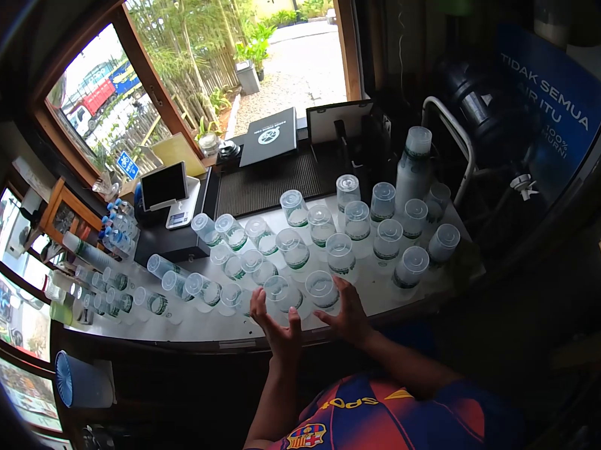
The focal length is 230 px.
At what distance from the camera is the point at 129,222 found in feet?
2.504

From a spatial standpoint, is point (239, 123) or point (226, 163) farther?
point (239, 123)

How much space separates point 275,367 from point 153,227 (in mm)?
744

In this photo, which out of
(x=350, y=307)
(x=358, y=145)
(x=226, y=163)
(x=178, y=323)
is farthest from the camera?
(x=226, y=163)

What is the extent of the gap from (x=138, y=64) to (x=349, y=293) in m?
1.050

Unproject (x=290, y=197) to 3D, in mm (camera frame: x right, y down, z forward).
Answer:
(-25, -68, 569)

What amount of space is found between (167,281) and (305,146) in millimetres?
702

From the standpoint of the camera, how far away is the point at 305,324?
56.9 centimetres

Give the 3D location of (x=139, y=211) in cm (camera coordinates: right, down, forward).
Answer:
(-66.2, -4.8, 77.9)

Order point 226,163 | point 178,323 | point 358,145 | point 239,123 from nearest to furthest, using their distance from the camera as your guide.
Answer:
point 178,323, point 358,145, point 226,163, point 239,123

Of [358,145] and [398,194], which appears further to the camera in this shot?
[358,145]

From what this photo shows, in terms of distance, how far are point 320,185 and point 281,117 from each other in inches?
15.33

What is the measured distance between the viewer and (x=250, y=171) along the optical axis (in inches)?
35.43

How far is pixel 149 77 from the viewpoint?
1.976 ft

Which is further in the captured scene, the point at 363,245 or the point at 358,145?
the point at 358,145

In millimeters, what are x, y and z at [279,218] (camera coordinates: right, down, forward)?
(-63, -18, 711)

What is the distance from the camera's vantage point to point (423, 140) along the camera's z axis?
441mm

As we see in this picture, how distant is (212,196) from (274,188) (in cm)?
25.6

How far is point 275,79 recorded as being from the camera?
399.8cm

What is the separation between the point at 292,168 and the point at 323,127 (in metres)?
0.210

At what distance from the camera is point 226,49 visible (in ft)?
10.789

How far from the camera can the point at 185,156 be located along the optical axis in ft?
2.534

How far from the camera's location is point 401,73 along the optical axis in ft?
1.996
